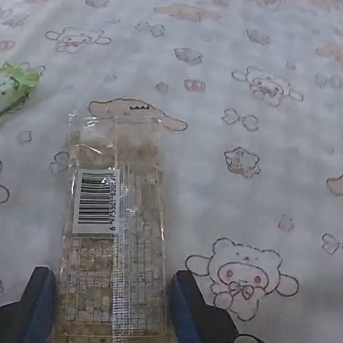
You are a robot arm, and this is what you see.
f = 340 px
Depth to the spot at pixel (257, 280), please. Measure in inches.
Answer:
5.3
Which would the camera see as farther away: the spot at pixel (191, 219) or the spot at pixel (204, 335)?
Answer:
spot at pixel (191, 219)
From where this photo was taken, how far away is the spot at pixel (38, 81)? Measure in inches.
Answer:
7.4
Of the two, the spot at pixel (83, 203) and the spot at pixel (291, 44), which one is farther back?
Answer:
spot at pixel (291, 44)
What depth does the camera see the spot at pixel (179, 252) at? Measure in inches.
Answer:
5.5
